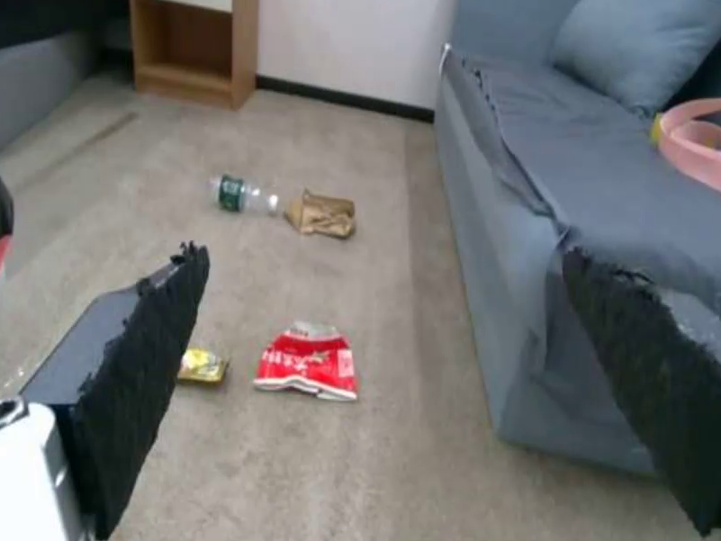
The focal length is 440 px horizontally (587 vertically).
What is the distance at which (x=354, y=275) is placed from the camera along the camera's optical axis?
1.013 m

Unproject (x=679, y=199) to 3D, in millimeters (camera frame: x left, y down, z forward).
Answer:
(-493, -83, 684)

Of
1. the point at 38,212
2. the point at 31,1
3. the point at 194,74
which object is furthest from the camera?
the point at 194,74

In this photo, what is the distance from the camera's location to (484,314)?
0.827m

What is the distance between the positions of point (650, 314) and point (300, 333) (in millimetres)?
672

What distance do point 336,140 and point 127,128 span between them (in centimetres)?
71.2

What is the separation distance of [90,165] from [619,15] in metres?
1.526

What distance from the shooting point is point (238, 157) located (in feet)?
4.531

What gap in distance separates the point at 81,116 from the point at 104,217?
1.966ft

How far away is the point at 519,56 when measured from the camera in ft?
5.610

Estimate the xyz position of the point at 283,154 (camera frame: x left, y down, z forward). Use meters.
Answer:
(0.260, -0.292, 1.466)

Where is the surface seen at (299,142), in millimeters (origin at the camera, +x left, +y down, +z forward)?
(221, -345, 1575)

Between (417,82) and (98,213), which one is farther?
(417,82)

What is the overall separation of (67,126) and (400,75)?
128.2 cm

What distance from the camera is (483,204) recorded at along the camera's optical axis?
0.786m

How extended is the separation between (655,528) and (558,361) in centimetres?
28.2

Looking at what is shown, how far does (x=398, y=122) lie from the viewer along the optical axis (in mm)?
1925

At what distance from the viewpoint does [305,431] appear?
67.8 centimetres

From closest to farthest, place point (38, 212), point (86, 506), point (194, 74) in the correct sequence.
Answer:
point (86, 506)
point (38, 212)
point (194, 74)

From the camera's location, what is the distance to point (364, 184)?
140.0 cm

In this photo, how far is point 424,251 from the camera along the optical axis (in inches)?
44.97

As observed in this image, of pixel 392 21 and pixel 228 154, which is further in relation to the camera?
pixel 392 21

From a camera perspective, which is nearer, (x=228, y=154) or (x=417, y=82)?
(x=228, y=154)
